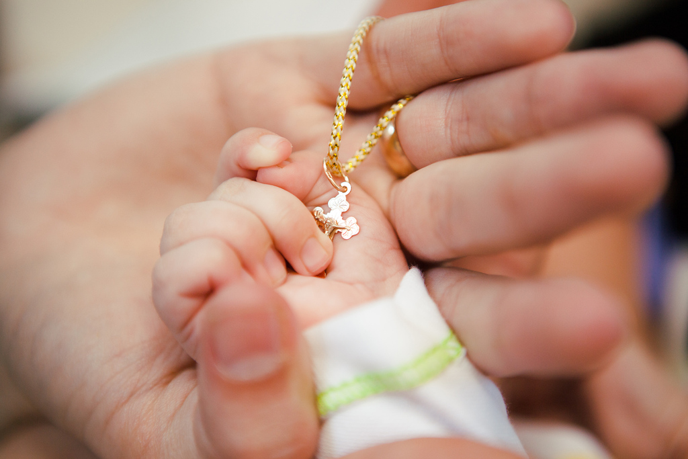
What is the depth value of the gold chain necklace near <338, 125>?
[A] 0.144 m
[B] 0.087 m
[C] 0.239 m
B
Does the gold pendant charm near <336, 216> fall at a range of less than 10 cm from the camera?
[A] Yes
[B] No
A
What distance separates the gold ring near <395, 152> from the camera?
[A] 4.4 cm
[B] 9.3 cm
B
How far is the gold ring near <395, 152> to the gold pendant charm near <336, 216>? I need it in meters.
0.018 m
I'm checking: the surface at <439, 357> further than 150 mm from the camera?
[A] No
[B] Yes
A
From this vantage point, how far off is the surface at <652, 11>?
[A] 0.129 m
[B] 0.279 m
A
